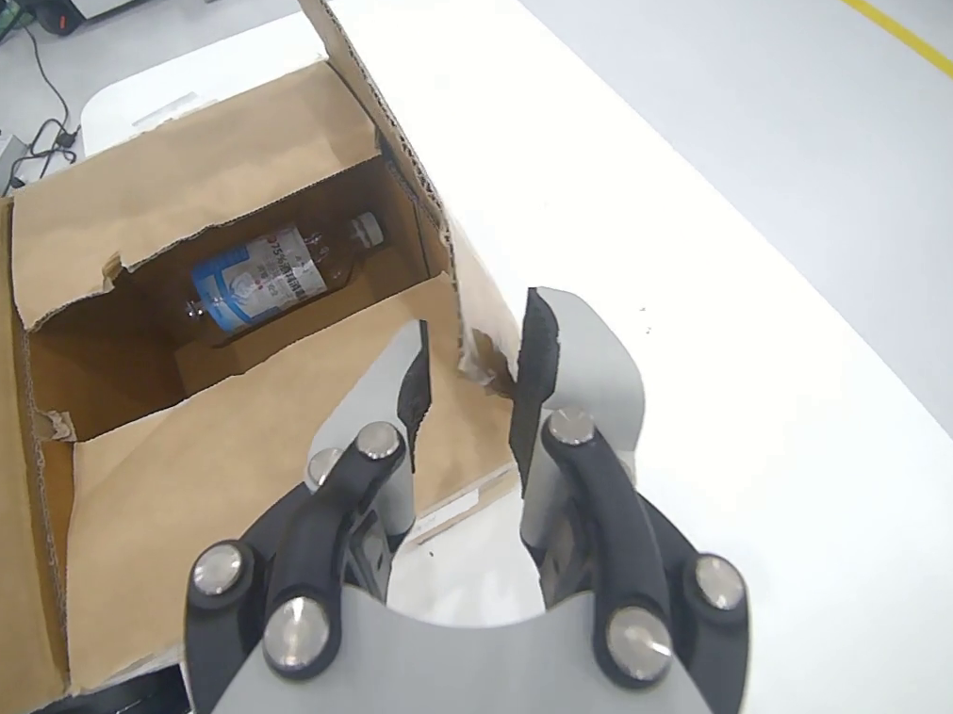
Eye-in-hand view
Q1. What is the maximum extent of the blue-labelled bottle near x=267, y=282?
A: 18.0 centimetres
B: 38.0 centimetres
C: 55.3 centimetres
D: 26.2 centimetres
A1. A

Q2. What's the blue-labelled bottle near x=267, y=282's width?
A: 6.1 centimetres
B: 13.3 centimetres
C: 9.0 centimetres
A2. A

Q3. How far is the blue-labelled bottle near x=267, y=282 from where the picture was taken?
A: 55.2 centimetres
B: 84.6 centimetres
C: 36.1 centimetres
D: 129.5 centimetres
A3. C

